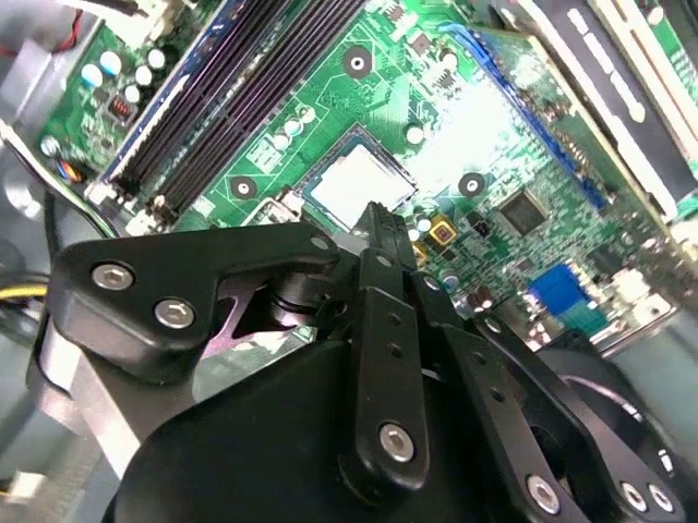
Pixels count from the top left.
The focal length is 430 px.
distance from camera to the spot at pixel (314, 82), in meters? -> 0.18 m
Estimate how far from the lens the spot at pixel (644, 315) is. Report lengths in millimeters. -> 201 mm
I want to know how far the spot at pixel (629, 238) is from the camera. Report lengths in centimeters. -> 21 cm
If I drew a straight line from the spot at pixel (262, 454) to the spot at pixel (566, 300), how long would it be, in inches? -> 7 in
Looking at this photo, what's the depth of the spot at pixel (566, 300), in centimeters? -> 21 cm
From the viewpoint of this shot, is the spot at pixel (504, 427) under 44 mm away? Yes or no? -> no
